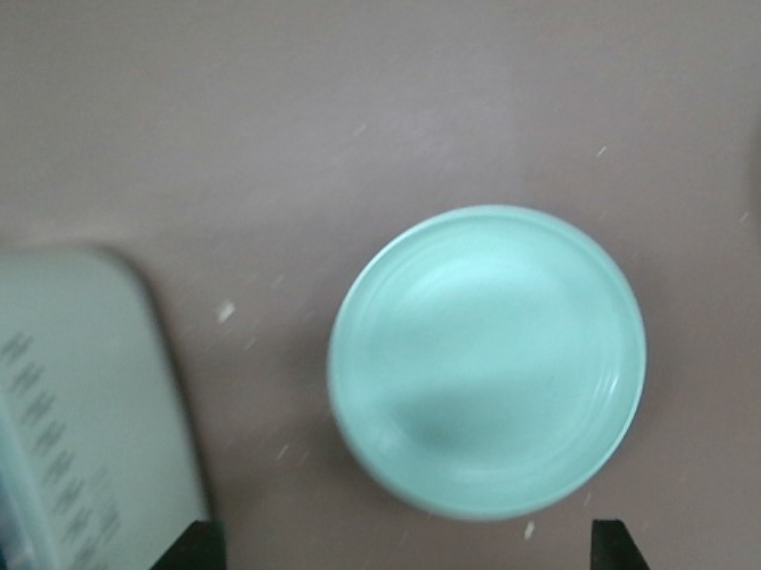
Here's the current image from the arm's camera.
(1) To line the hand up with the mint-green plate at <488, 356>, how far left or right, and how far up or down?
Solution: Right by 35 millimetres, then up by 3 millimetres.
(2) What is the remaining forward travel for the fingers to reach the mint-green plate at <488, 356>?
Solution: 244 millimetres.
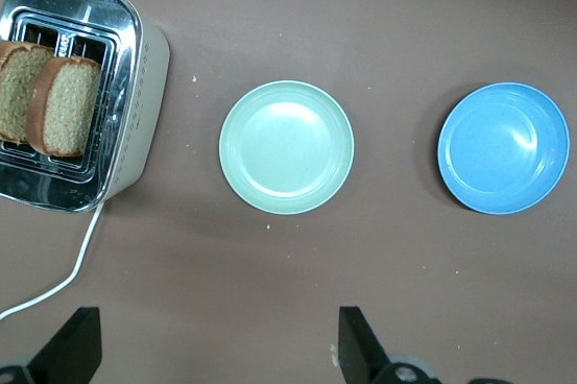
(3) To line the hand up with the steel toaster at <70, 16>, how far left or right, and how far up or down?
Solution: Left by 175 millimetres, then up by 192 millimetres.
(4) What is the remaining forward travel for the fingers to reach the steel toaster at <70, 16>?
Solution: 274 millimetres.
